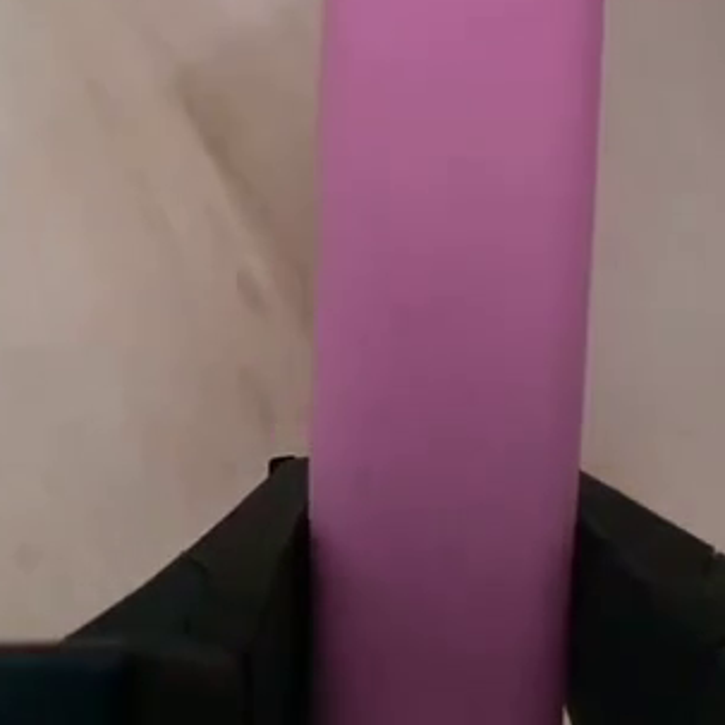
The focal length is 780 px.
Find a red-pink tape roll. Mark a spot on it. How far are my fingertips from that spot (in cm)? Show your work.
Where the fingertips would meet: at (430, 499), depth ≈ 11.0 cm
Red-pink tape roll: at (460, 1), depth ≈ 8.5 cm
Ahead = object depth − fingertip depth = 8.5 − 11.0 = -2.5 cm
Right of the fingertips ≈ 0.1 cm
Down from the fingertips ≈ -5.9 cm
Straight-line distance = √(ahead² + right² + down²) = √((-2.5)² + 0.1² + (-5.9)²) = 6.4 cm
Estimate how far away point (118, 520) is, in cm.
16.4
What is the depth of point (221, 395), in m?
0.164
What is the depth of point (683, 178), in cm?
16.4
